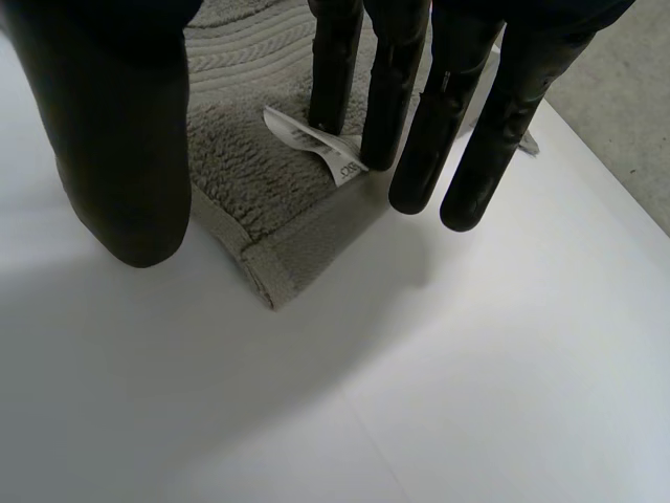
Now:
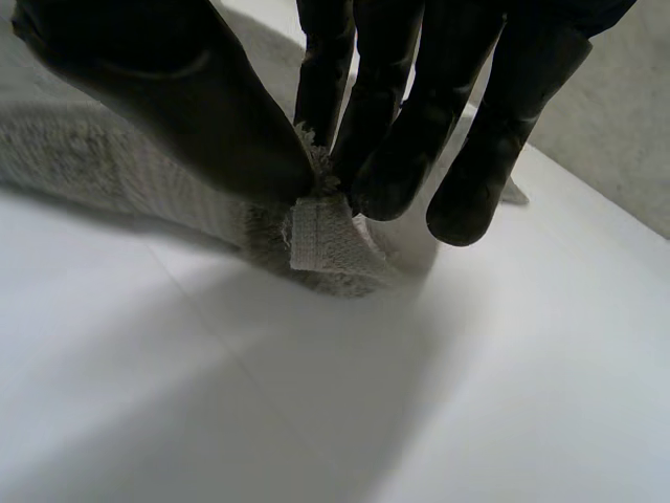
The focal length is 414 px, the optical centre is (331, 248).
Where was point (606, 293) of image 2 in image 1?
[591, 252]
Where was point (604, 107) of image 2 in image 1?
[641, 84]
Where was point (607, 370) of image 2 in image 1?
[572, 310]
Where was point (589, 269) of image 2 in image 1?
[581, 228]
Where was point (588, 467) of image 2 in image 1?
[530, 376]
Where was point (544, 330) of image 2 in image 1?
[522, 260]
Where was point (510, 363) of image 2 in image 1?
[482, 275]
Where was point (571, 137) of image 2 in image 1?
[598, 110]
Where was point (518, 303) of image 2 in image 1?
[504, 231]
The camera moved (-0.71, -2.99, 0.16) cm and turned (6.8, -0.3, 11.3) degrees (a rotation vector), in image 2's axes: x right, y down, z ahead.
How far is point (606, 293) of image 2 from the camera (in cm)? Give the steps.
Match in image 1: (591, 252)
Lens distortion: small
Without the rotation = (591, 252) rotated by (-6.8, 0.3, -11.3) degrees = (595, 249)
Shift in y = 249 − 293 = -44 px
Pixels from centre = 249 − 248 = 1 px
Depth = (focal length × move down − pixels from centre × move ahead) / shift = (414 × (-2.99) − 1 × 0.16) / (-44) = (-1237.86 − 0.16) / (-44) = -1238.02 / (-44) = 28.1 cm
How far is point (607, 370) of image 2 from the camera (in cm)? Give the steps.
Match in image 1: (572, 310)
Lens distortion: small
Without the rotation = (572, 310) rotated by (-6.8, 0.3, -11.3) degrees = (592, 311)
Shift in y = 311 − 370 = -59 px
Pixels from centre = 311 − 248 = 63 px
Depth = (focal length × move down − pixels from centre × move ahead) / shift = (414 × (-2.99) − 63 × 0.16) / (-59) = (-1237.86 − 10.08) / (-59) = -1247.94 / (-59) = 21.2 cm
